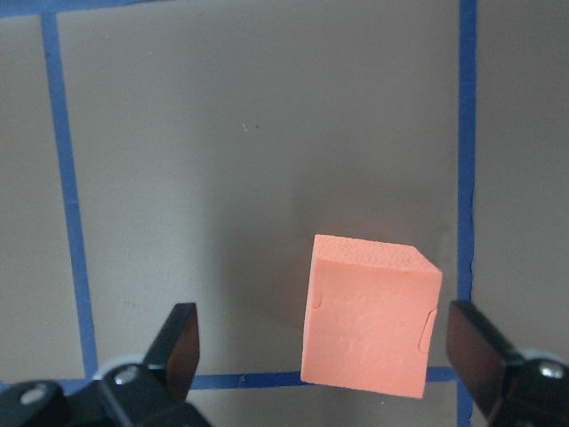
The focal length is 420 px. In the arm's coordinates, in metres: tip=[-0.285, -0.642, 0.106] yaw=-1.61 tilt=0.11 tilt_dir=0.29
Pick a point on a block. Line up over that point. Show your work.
Block: at (372, 300)
Where the gripper would land: (320, 285)
Error right in the image ~ 0.024 m
Error up in the image ~ -0.007 m
Image right, in the arm's axes = (cos(yaw), sin(yaw)) = (cos(-1.61), sin(-1.61)) = (-0.039, -0.999)
Image up, in the arm's axes = (-sin(yaw), cos(yaw)) = (0.999, -0.039)
Move = error right * image right + error up * image up = 0.024 * (-0.039, -0.999) + (-0.007) * (0.999, -0.039) = (-0.008, -0.024) m
Target = tip + move = (-0.285, -0.642) + (-0.008, -0.024) = (-0.293, -0.666) m
Length of the move = sqrt((-0.008)**2 + (-0.024)**2) = 0.025 m
Lined up to begin with (within 0.02 m)? 0.025 >= 0.02, so no
